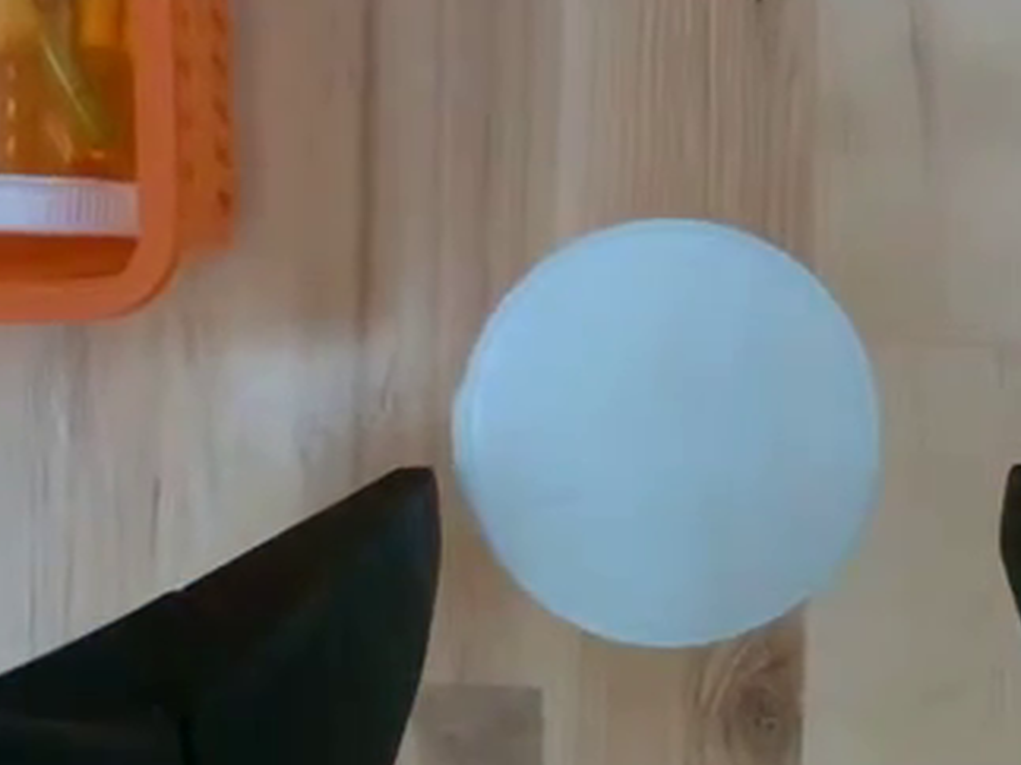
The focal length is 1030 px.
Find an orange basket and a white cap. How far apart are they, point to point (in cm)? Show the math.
Orange basket: at (39, 289), depth ≈ 11.5 cm
White cap: at (665, 422), depth ≈ 10.7 cm
Offset across the image ≈ 7.2 cm
Depth offset = 11.5 - 10.7 = 0.8 cm
Straight-line distance = sqrt(offset across the image^2 + depth offset^2) = sqrt(7.2^2 + 0.8^2) = 7.2 cm
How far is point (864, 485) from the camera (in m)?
0.108
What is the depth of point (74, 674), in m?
0.063
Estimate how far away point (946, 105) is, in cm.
17.6
